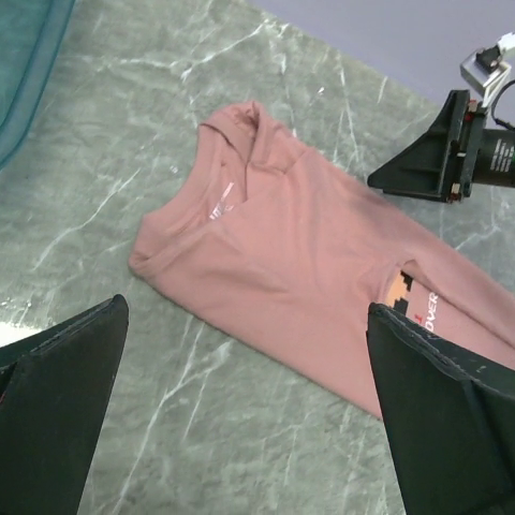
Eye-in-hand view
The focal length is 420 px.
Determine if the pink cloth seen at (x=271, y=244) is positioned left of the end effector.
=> no
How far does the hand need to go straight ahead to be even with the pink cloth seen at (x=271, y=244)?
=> ~21 centimetres
